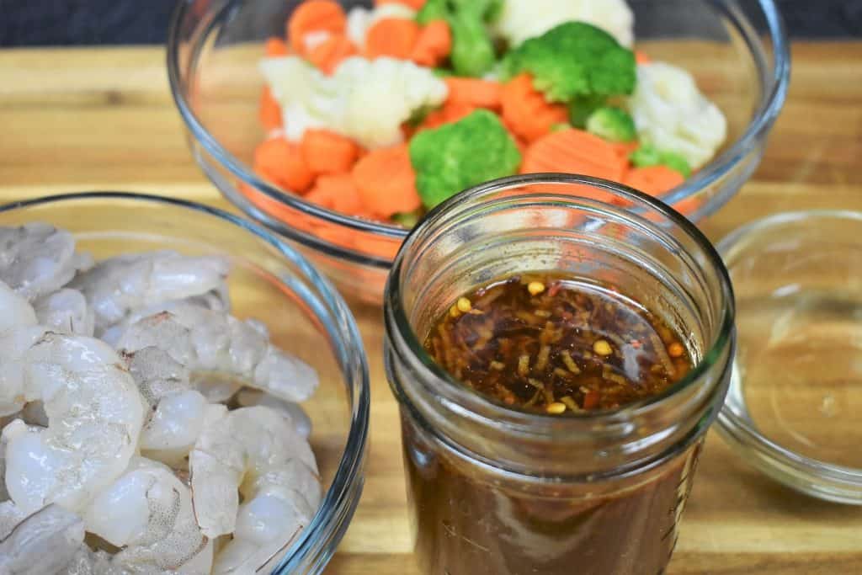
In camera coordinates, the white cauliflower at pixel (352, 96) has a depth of 19 inches.
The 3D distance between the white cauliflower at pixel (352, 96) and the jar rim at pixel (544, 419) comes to 7 inches.
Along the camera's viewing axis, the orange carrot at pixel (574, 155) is 18 inches out.
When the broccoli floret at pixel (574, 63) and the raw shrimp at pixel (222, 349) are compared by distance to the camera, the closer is the raw shrimp.
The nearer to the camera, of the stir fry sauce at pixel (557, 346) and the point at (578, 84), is the stir fry sauce at pixel (557, 346).
